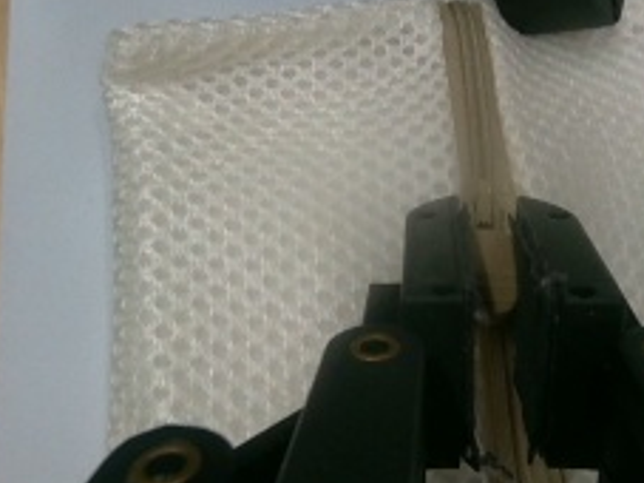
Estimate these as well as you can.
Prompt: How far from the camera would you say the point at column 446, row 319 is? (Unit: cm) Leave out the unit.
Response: 7.2

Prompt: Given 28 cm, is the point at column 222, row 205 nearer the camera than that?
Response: Yes.

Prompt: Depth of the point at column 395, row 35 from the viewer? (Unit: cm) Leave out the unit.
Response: 13.6

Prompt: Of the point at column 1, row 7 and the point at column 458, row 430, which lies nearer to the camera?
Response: point at column 458, row 430

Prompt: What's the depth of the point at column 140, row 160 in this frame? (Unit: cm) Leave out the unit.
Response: 13.1

